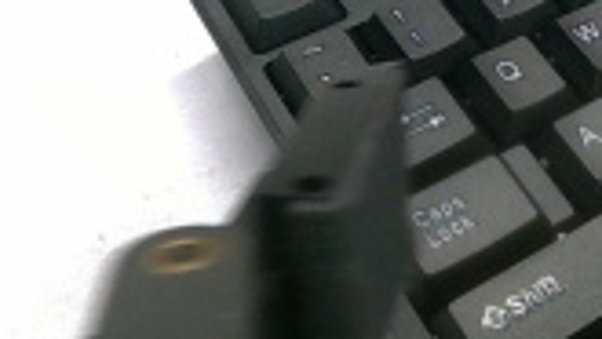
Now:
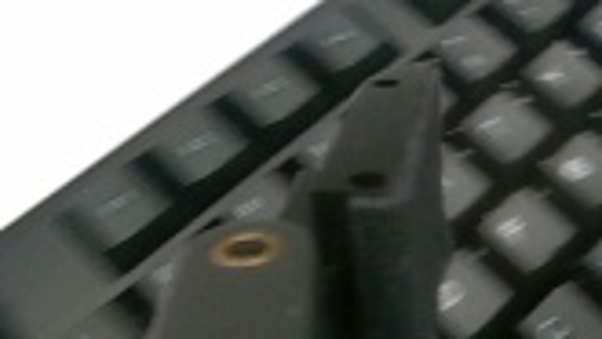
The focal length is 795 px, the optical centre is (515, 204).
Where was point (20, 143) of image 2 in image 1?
out of view
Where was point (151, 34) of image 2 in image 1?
out of view
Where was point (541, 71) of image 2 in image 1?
out of view
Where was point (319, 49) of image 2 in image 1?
out of view
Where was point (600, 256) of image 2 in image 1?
out of view
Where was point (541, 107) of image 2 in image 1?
out of view
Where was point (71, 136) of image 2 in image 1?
out of view
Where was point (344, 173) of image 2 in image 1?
on the gripper
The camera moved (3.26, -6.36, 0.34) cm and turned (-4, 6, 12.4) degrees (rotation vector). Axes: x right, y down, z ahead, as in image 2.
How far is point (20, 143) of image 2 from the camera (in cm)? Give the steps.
In image 1: out of view, so can't triangulate
Depth by eye: about 17.8 cm
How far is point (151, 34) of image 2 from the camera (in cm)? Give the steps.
In image 1: out of view, so can't triangulate
Depth by eye: about 19.6 cm
